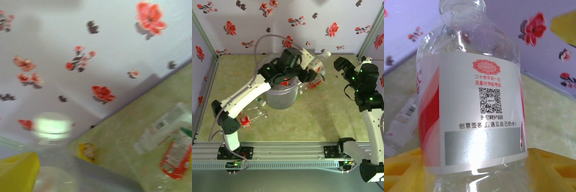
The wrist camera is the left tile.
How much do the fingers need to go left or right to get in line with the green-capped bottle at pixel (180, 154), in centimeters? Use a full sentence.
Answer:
The horizontal offset in the image from the tool tip to the green-capped bottle at pixel (180, 154) is 16cm to the right.
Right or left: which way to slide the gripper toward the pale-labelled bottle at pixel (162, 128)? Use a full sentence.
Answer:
The lateral correction needed for the pale-labelled bottle at pixel (162, 128) is to the right.
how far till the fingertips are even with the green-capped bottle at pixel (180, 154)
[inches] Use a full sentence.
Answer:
The gripper's remaining advance to be level with the green-capped bottle at pixel (180, 154) is 8in.
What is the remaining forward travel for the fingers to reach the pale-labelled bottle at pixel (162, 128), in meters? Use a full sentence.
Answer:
The fingertips would draw level with the pale-labelled bottle at pixel (162, 128) after a forward move of 0.29m.
